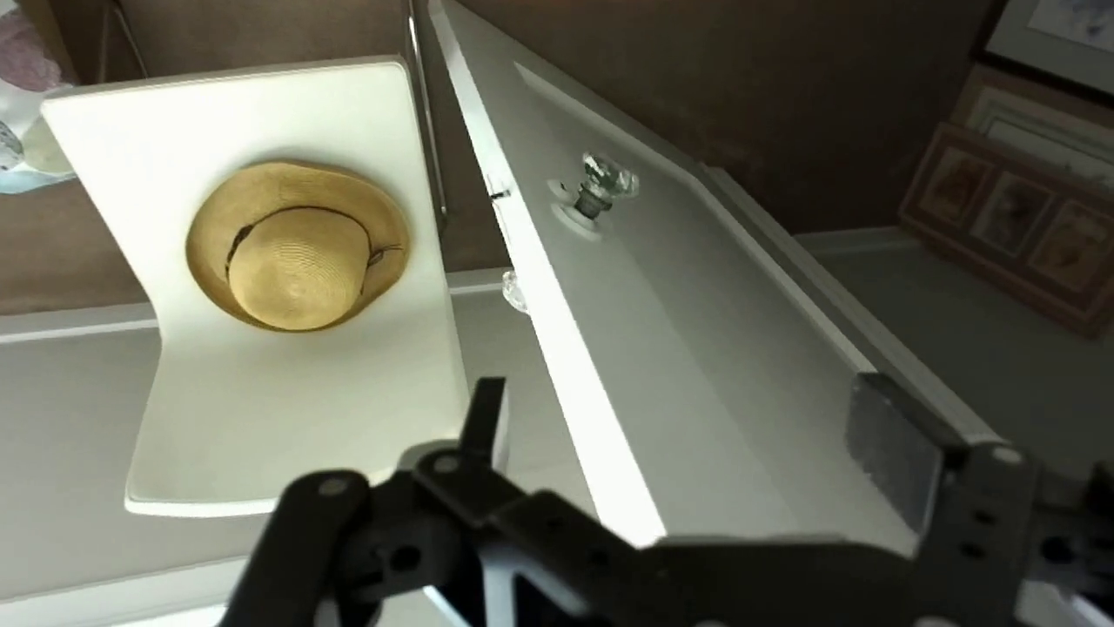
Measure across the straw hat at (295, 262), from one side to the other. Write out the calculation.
Real size ~ 23.3 cm
Edges: (284, 331), (311, 164)
Size in pixels = sqrt((311 - 284)**2 + (331 - 164)**2) = 169 px
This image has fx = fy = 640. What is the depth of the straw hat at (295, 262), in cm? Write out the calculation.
Depth = focal length * real size / size in pixels = 640 * 23.3 / 169 = 88.2 cm
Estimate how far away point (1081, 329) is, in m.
1.48
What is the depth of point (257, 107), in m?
0.82
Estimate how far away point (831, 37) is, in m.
1.43
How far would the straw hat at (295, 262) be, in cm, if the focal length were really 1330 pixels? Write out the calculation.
Depth = focal length * real size / size in pixels = 1330 * 23.3 / 169 = 183.4 cm
